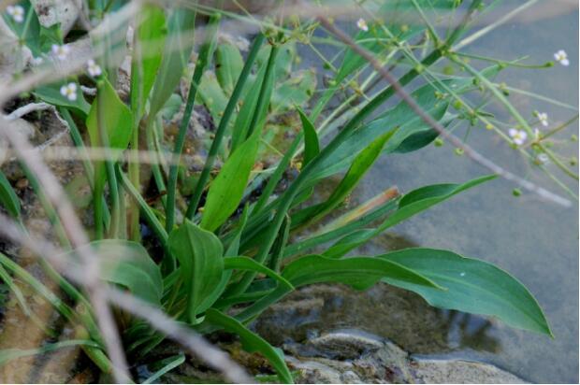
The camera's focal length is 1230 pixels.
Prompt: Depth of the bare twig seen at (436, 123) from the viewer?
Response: 64.6 centimeters

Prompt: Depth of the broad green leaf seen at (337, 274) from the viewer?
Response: 87.4 centimeters

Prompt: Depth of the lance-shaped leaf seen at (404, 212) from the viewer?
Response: 88.9 centimeters

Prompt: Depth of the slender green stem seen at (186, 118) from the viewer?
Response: 92.2 centimeters

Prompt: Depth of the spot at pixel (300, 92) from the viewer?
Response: 122.1 centimeters

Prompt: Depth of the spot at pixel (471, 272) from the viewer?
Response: 88.7 centimeters

